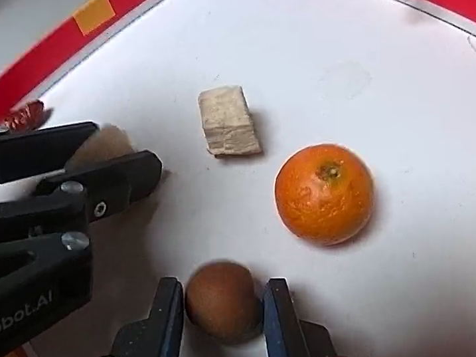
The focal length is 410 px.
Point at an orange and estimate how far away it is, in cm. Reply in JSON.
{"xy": [324, 188], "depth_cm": 11.8}
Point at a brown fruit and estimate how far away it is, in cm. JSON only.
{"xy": [221, 296], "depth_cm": 11.1}
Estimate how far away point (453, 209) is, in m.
0.132
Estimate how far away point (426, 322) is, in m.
0.114
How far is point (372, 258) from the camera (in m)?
0.130
